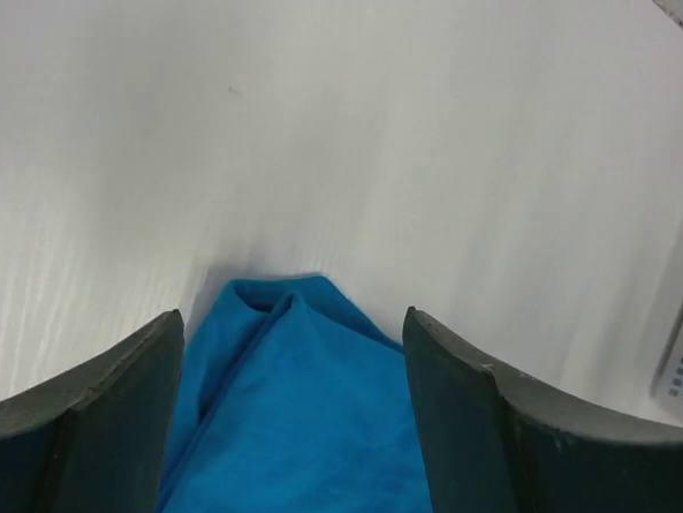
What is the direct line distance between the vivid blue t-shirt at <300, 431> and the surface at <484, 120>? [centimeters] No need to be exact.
21 cm
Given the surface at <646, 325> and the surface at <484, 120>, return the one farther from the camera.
The surface at <646, 325>
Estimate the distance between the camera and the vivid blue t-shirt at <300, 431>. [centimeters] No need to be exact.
27 cm
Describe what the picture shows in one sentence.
A folded piece of plain blue fabric lies on a pale surface between two dark gripper fingers, with part of a light-coloured object at the right edge.
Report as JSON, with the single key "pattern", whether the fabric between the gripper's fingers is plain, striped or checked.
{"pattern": "plain"}
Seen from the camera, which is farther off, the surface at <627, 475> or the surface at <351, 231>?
The surface at <351, 231>
